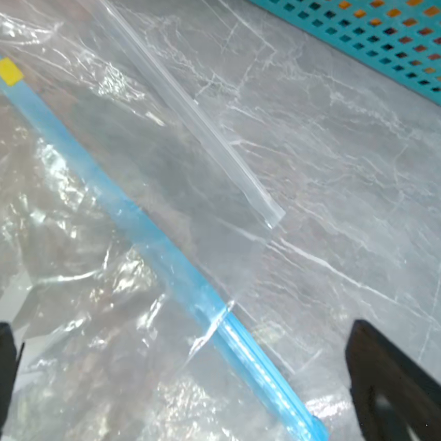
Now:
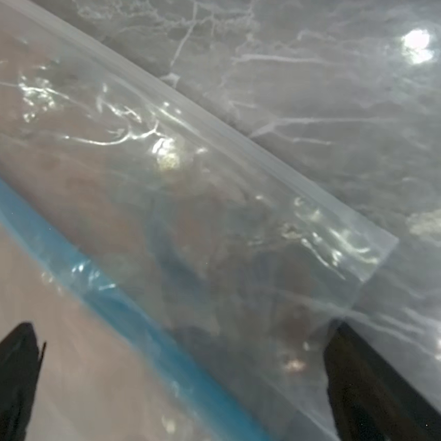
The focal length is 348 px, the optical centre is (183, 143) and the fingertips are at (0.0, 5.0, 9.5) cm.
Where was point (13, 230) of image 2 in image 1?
[54, 154]
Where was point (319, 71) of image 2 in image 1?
[260, 125]
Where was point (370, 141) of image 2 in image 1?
[276, 161]
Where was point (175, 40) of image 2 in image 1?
[200, 85]
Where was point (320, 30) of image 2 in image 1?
[264, 109]
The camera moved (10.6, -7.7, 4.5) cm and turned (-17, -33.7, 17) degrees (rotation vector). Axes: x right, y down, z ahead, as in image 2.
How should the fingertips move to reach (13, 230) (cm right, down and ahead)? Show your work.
Same point in image 1: (54, 154)
Lens distortion: small
With the camera's turn undone = (54, 154) rotated by (17, 33.7, -17) degrees = (256, 55)
Parallax in x = 256 − 13 = 243 px
Pixels from centre = 256 − 183 = 73 px
Depth = (focal length × move right − pixels from centre × move ahead) ÷ parallax = (348 × 10.6 − 73 × 4.5) ÷ 243 = (3688.8 − 328.5) ÷ 243 = 3360.3 ÷ 243 = 13.8 cm
Right of the camera ≈ -6.7 cm
Down from the camera ≈ 3.2 cm
Offset = (right, down, depth) − fingertips = (-6.7, 3.2, 13.8) − (0.0, 5.0, 9.5) = (-6.7, -1.8, 4.3) cm
Is that point where the fingertips would close? no
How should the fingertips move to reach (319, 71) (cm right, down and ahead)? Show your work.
Same point in image 1: (260, 125)
Lens distortion: small
With the camera's turn undone = (260, 125) rotated by (17, 33.7, -17) degrees = (530, -93)
Parallax in x = 530 − 319 = 211 px
Pixels from centre = 530 − 183 = 347 px
Depth = (focal length × move right − pixels from centre × move ahead) ÷ parallax = (348 × 10.6 − 347 × 4.5) ÷ 211 = (3688.8 − 1561.5) ÷ 211 = 2127.3 ÷ 211 = 10.1 cm
Right of the camera ≈ 3.9 cm
Down from the camera ≈ -1.9 cm
Offset = (right, down, depth) − fingertips = (3.9, -1.9, 10.1) − (0.0, 5.0, 9.5) = (3.9, -6.9, 0.6) cm
Is that point where the fingertips would close? no
